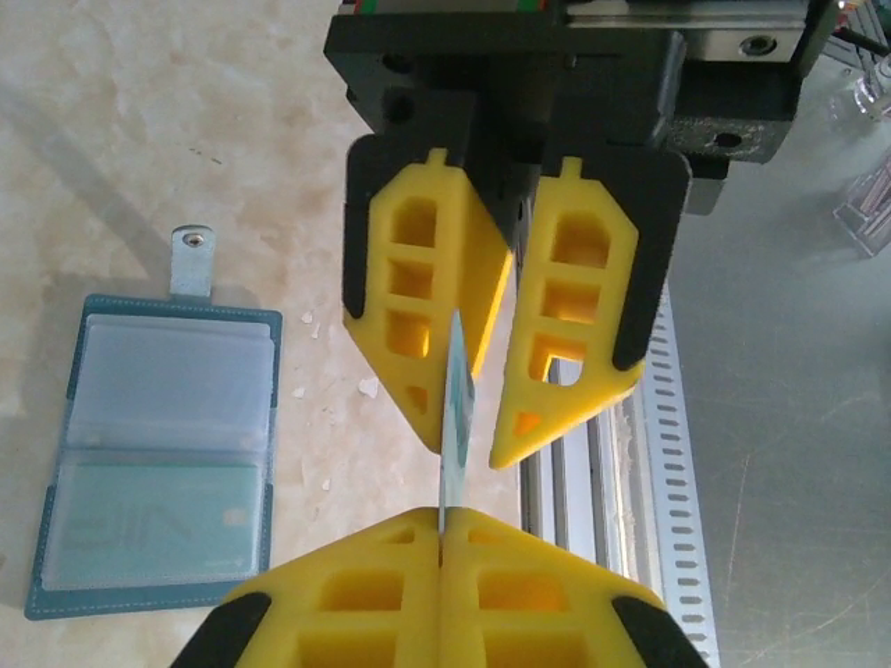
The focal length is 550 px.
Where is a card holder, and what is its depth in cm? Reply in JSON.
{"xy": [183, 305], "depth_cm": 30.9}
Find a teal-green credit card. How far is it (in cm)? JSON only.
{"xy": [455, 404], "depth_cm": 11.0}
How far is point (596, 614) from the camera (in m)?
0.060
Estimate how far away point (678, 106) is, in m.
0.114
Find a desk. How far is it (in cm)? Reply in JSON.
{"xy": [141, 125], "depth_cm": 34.4}
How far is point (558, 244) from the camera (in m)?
0.106
